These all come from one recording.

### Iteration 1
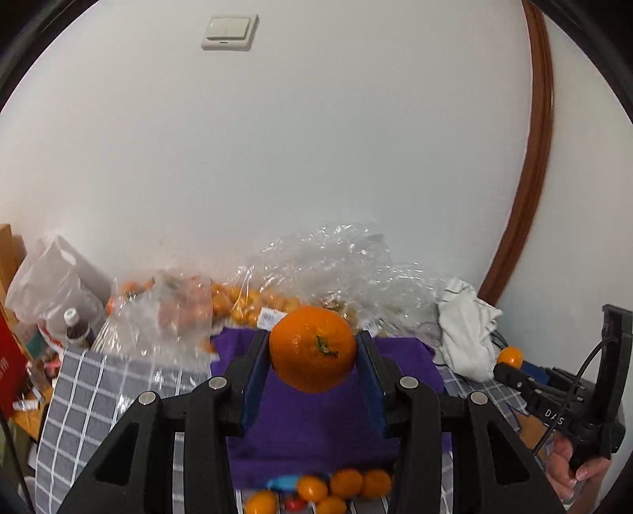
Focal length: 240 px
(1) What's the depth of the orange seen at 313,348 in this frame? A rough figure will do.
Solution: About 10 cm

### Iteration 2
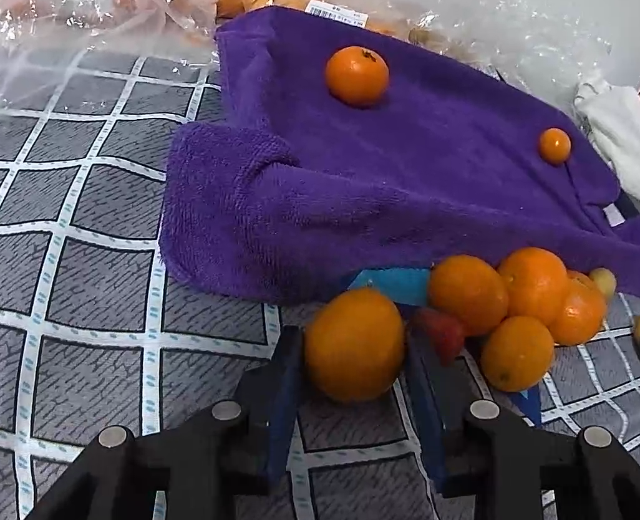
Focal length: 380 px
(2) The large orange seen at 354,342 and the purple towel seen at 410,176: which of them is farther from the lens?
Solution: The purple towel
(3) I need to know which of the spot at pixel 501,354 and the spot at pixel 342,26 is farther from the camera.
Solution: The spot at pixel 342,26

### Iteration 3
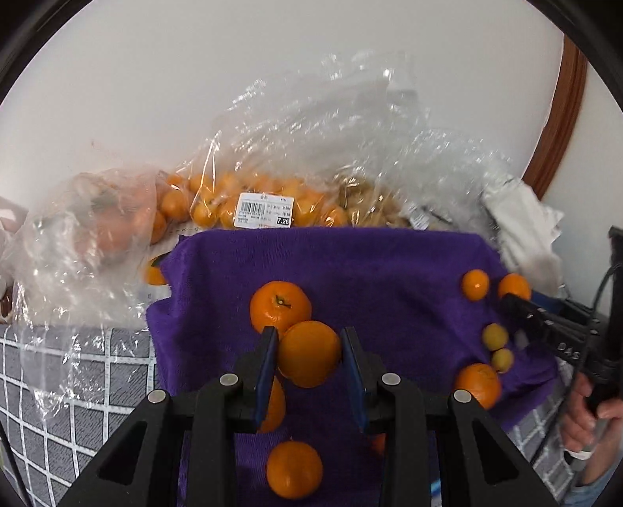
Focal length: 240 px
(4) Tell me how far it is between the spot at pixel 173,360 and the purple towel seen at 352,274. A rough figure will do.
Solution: About 16 cm
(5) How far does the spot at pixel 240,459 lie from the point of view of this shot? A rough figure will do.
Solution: About 10 cm
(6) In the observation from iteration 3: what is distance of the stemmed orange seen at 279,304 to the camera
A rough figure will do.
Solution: About 15 cm
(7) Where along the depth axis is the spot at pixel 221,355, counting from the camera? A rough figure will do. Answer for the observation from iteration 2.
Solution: About 12 cm
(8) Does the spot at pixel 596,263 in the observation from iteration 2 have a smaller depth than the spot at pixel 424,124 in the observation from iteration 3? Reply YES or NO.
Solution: YES
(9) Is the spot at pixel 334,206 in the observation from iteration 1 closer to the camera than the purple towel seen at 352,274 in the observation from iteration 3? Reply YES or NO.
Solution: NO
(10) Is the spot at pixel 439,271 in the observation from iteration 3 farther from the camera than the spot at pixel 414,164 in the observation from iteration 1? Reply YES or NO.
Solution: NO
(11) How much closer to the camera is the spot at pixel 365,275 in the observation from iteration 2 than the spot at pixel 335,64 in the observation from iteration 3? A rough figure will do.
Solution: 6 cm
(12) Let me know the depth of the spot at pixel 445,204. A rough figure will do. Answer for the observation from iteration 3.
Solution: About 31 cm
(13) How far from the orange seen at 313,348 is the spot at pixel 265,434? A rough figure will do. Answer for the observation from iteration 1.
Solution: About 23 cm
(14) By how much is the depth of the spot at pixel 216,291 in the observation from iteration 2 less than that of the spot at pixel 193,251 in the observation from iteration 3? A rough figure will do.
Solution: 4 cm
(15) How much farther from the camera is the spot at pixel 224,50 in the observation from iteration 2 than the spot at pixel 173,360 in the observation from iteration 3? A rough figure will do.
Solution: 8 cm
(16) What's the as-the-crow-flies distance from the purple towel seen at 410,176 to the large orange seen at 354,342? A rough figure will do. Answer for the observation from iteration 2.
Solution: About 13 cm
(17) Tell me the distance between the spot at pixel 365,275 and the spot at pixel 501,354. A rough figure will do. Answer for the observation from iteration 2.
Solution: About 6 cm
